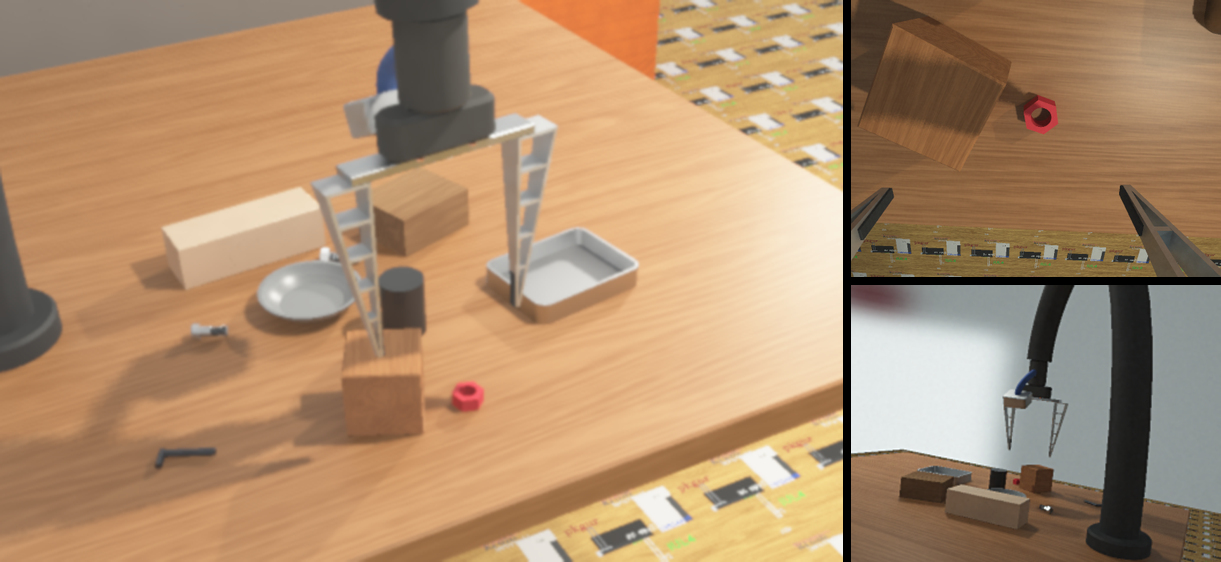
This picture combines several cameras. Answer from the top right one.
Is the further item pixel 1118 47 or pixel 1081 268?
pixel 1081 268

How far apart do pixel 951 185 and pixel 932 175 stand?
0.015 m

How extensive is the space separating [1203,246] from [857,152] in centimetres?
160.9

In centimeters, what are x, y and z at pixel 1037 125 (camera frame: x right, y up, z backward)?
(0.1, 0.8, -18.4)

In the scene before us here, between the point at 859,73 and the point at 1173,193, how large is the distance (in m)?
0.220

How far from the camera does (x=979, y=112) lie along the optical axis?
0.443 feet

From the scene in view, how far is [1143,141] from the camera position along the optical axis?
0.656 feet

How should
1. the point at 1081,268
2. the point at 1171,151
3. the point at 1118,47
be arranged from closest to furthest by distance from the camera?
1. the point at 1118,47
2. the point at 1171,151
3. the point at 1081,268

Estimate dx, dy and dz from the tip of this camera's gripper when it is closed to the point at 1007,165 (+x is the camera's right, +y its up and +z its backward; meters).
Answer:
(-0.007, 0.004, -0.078)

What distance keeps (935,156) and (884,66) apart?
0.149 ft

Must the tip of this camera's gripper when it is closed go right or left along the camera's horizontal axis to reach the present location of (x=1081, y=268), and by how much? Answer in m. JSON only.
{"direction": "right", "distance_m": 0.235}

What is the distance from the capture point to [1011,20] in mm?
166

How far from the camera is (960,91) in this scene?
0.131 metres

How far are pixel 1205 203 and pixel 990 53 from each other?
7.31 inches

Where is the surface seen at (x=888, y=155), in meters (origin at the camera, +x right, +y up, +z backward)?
(-0.097, -0.011, -0.199)

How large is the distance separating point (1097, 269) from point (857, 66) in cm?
152.2

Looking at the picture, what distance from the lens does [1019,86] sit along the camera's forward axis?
0.597 feet

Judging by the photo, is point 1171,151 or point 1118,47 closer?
point 1118,47

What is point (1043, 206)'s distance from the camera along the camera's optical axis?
0.723ft

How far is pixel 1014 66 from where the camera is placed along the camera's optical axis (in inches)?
6.96

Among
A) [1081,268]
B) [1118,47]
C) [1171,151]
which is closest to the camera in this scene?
[1118,47]

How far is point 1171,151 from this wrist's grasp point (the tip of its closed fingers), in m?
0.129

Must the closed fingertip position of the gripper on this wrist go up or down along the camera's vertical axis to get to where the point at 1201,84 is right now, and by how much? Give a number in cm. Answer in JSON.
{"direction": "up", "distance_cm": 5.5}

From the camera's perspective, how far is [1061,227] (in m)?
0.229

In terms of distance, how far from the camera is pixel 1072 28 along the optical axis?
168 millimetres

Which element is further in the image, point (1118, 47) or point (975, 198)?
point (975, 198)

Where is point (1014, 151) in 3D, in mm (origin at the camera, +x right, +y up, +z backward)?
(-14, -8, -200)
